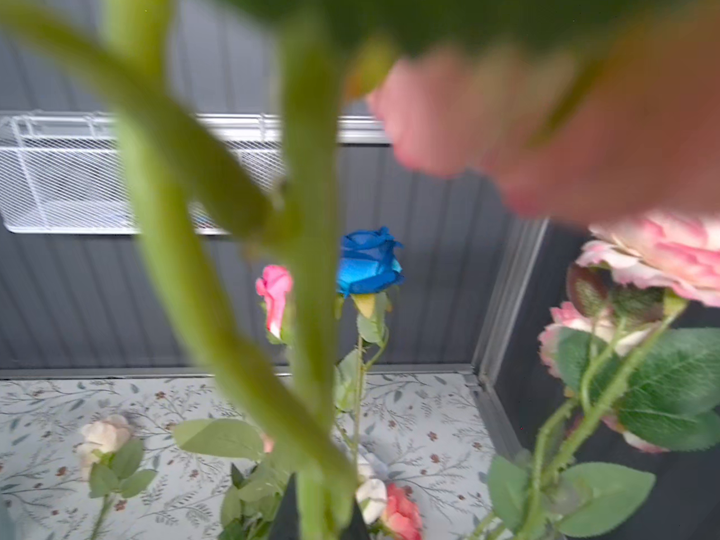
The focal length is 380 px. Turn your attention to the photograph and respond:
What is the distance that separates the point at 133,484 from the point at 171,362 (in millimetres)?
260

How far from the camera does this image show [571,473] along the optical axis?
0.214m

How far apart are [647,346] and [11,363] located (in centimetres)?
103.8

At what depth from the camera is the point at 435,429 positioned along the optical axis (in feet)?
2.240

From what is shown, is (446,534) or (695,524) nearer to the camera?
(695,524)

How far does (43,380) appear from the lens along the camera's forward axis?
683 mm

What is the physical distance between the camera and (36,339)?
69.7cm

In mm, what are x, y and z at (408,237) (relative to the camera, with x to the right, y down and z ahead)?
(80, -53, 674)

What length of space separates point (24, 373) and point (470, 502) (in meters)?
0.865

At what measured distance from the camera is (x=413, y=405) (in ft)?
2.364

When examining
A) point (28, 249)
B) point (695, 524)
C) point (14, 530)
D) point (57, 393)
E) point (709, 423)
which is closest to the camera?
point (709, 423)

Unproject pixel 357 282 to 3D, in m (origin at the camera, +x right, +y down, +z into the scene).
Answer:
(-0.004, 0.010, 0.298)

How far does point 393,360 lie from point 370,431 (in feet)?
0.613

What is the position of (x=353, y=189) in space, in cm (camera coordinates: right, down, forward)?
(-1.4, -12.3, 61.6)

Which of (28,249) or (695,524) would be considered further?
(28,249)

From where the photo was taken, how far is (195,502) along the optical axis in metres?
0.538

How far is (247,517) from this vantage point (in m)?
0.506

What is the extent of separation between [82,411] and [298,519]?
30.82 inches

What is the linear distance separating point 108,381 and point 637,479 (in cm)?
81.9

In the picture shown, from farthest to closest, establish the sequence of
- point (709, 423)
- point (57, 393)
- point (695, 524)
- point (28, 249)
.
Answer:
point (57, 393)
point (28, 249)
point (695, 524)
point (709, 423)

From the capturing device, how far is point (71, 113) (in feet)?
1.647

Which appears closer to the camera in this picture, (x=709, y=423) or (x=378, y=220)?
(x=709, y=423)

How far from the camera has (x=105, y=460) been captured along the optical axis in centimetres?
54.8
